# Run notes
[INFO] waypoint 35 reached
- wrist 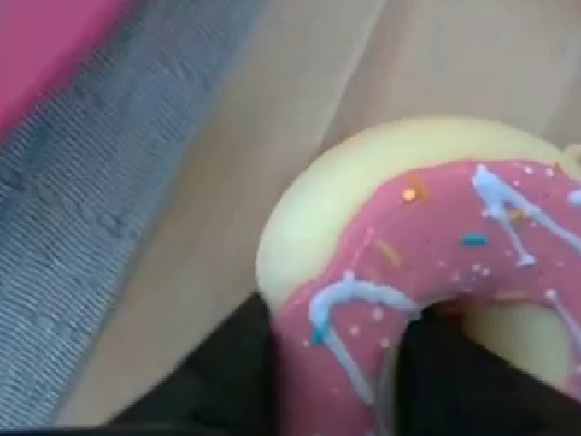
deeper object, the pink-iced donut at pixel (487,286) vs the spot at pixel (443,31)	The spot at pixel (443,31)
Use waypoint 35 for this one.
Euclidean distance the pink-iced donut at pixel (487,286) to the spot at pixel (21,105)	3 inches
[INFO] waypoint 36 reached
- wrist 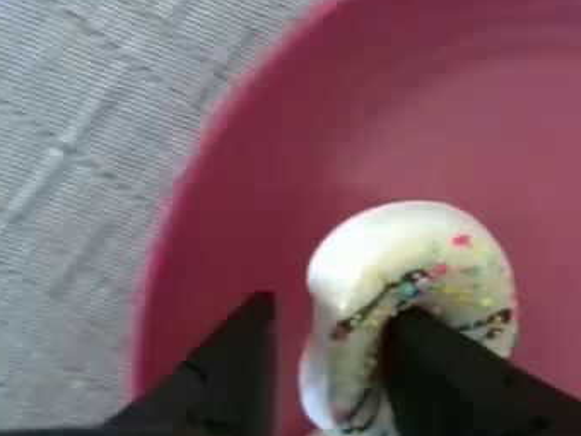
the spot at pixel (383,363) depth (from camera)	4 inches
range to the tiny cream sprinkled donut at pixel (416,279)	4 inches
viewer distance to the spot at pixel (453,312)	4 inches
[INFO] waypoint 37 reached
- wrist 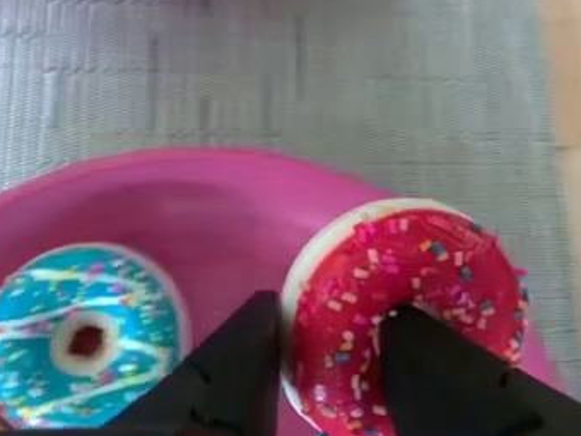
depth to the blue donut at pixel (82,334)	5 inches
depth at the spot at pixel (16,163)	6 inches
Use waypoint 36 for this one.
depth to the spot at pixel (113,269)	5 inches
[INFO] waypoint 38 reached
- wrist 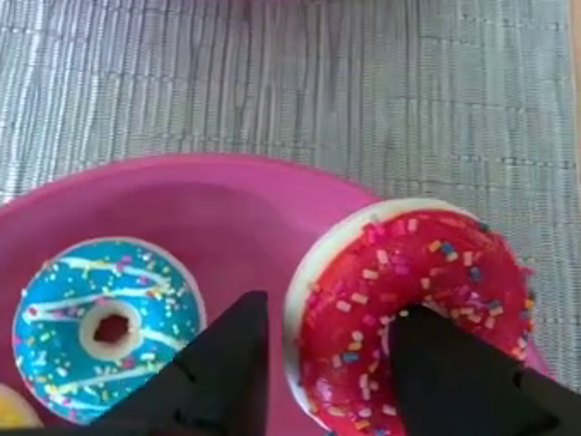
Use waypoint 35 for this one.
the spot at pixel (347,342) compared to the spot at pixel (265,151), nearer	The spot at pixel (347,342)
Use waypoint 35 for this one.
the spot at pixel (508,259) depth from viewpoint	3 inches
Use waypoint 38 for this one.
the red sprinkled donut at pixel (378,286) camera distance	4 inches
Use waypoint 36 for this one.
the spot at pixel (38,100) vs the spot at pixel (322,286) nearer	The spot at pixel (322,286)
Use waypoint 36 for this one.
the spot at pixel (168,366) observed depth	4 inches
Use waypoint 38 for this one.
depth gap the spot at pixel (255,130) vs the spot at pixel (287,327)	3 inches
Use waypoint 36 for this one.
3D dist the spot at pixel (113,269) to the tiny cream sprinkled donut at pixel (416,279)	3 inches
